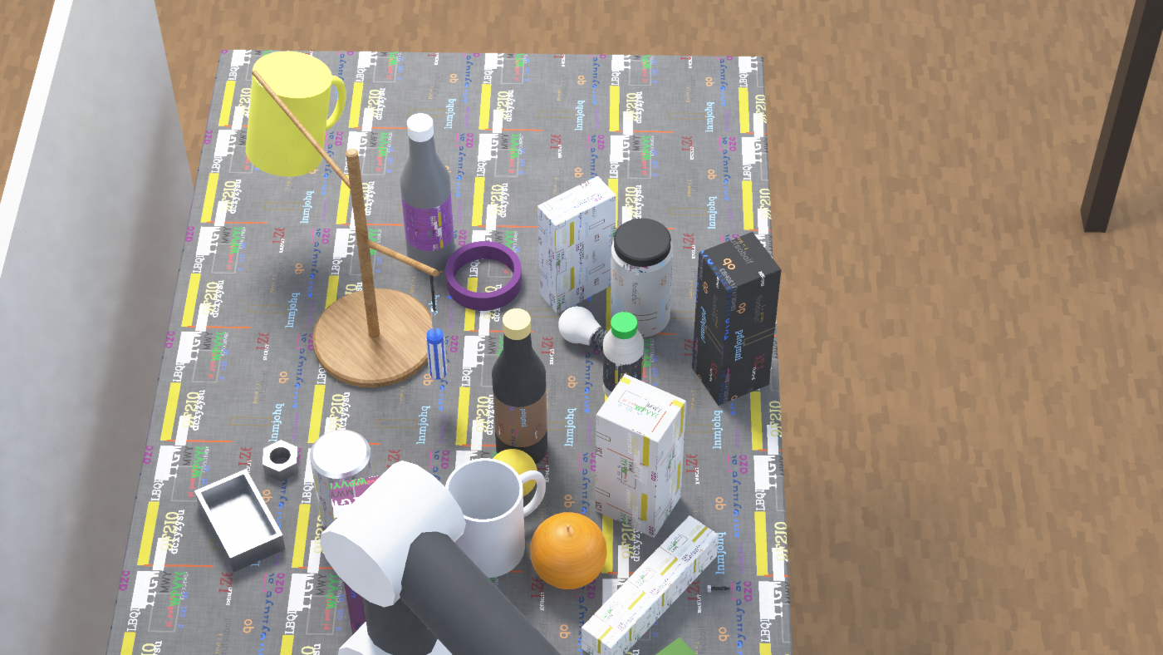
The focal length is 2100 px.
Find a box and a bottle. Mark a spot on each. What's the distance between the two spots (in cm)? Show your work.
Box: at (735, 317), depth: about 236.3 cm
Bottle: at (426, 198), depth: about 251.0 cm
Difference across the image: about 38.5 cm
Depth difference = 251.0 - 236.3 = 14.7 cm
Straight-line distance = sqrt(difference across the image^2 + depth difference^2) = sqrt(38.5^2 + 14.7^2) = 41.2 cm
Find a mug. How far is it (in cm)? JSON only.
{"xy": [491, 499], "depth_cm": 235.1}
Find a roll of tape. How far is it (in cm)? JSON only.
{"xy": [483, 253], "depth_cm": 261.9}
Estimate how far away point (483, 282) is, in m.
2.602
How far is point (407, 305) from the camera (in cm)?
256.0
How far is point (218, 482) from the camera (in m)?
2.374
